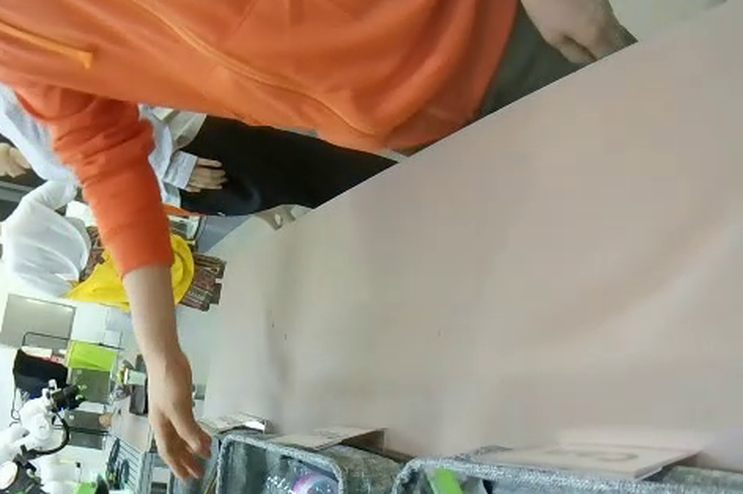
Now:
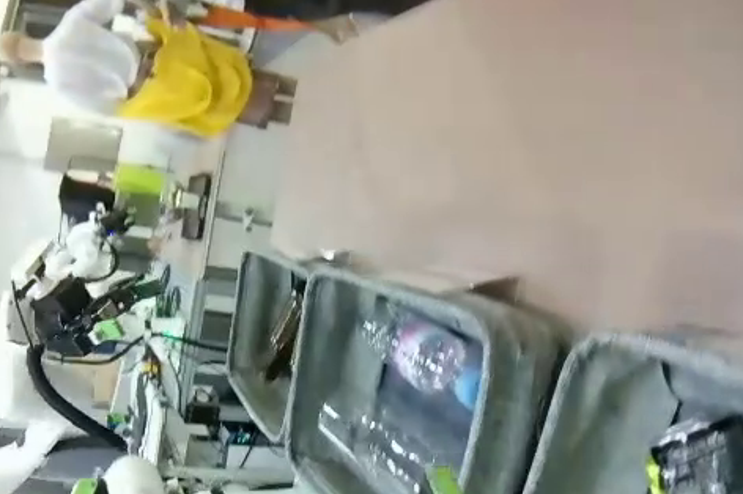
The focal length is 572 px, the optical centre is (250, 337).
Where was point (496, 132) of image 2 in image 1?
[368, 313]
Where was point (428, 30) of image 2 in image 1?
[322, 227]
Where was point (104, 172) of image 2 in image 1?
[57, 349]
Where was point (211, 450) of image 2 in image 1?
out of view
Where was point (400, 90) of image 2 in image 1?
[301, 280]
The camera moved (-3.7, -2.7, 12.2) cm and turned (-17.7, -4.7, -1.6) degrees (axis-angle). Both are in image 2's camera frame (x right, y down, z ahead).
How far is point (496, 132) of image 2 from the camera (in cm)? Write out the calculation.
In image 1: (368, 313)
Lens distortion: too large to triangulate
Depth ~ 46.9 cm
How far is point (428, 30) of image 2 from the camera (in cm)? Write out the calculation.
In image 1: (322, 227)
Lens distortion: too large to triangulate
Depth ~ 57.9 cm
